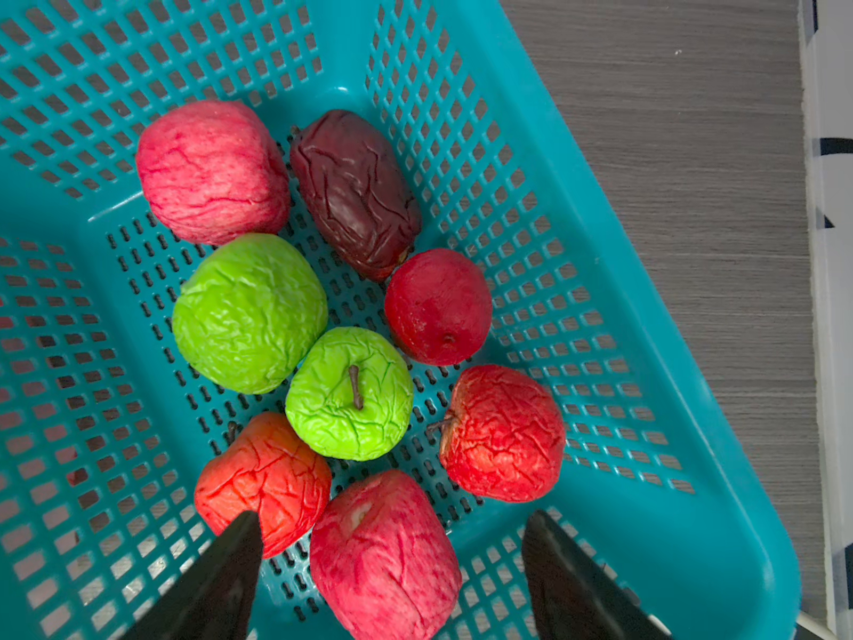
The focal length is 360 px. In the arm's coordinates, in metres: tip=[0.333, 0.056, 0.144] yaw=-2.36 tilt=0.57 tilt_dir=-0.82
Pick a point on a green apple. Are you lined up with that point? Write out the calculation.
Green apple: pixel (352, 392)
Where the gripper would land: (402, 433)
Gap right in the picture: about -0.023 m
Gap up in the picture: about 0.027 m
Picture right, in the arm's axes = (cos(yaw), sin(yaw)) = (cos(-2.36), sin(-2.36)) = (-0.710, -0.704)
Picture up, in the arm's axes = (-sin(yaw), cos(yaw)) = (0.704, -0.710)
Move = gap right * picture right + gap up * picture up = -0.023 * (-0.710, -0.704) + 0.027 * (0.704, -0.710) = (0.035, -0.003) m
Target = tip + move = (0.333, 0.056) + (0.035, -0.003) = (0.368, 0.053) m
Length of the move = sqrt(0.035^2 + (-0.003)^2) = 0.035 m
Lined up (within 0.02 m)? 0.035 >= 0.02, so no
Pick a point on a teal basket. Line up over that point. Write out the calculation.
Teal basket: pixel (67, 425)
Where the gripper would land: (402, 433)
Gap right in the picture: about -0.160 m
Gap up in the picture: about 0.011 m
Picture right, in the arm's axes = (cos(yaw), sin(yaw)) = (cos(-2.36), sin(-2.36)) = (-0.710, -0.704)
Picture up, in the arm's axes = (-sin(yaw), cos(yaw)) = (0.704, -0.710)
Move = gap right * picture right + gap up * picture up = -0.160 * (-0.710, -0.704) + 0.011 * (0.704, -0.710) = (0.121, 0.105) m
Target = tip + move = (0.333, 0.056) + (0.121, 0.105) = (0.454, 0.161) m
Length of the move = sqrt(0.121^2 + 0.105^2) = 0.160 m
Lined up before the move (within 0.02 m)? 0.160 >= 0.02, so no
